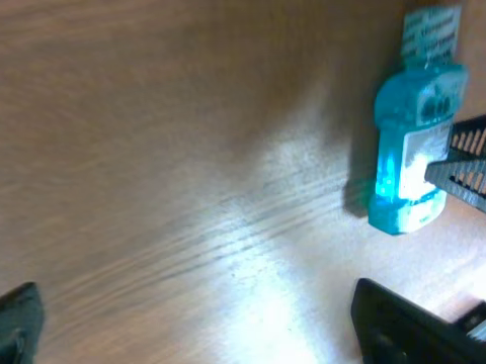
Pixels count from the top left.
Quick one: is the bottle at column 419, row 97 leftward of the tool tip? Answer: no
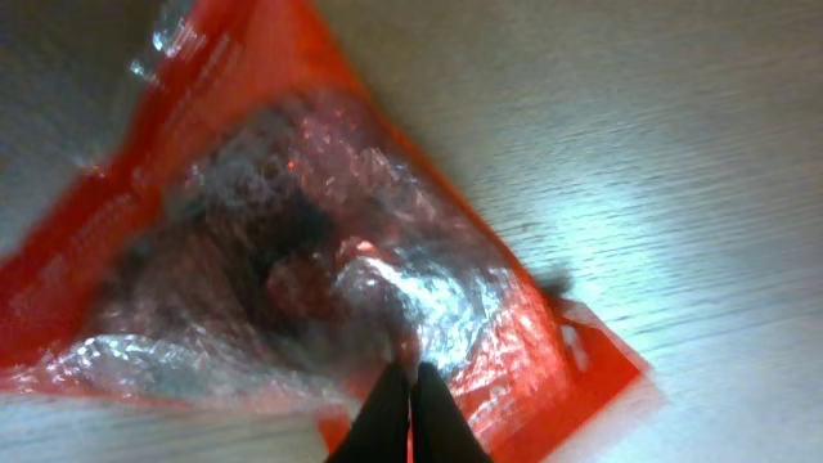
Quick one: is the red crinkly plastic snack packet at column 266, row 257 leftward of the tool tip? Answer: yes
